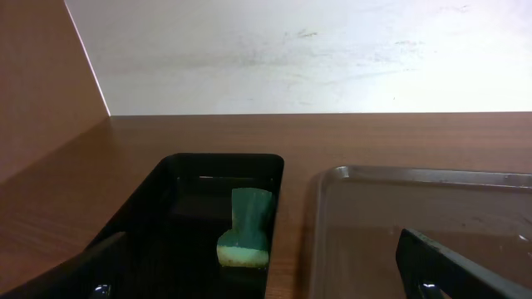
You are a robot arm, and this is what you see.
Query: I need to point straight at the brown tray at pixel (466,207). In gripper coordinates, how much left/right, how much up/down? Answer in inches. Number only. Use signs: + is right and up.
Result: [9.7, -5.3]
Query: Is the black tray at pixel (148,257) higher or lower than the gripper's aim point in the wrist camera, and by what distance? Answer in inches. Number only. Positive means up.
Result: -6.8
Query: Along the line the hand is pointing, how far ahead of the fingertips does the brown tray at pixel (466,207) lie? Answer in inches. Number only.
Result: 7.6
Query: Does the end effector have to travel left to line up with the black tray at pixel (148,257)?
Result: yes
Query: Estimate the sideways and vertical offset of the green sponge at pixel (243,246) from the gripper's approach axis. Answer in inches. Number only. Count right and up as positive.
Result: [-0.9, -5.2]
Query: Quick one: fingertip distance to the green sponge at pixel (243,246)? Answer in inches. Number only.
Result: 7.3
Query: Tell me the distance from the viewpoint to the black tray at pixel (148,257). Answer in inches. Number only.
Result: 12.0
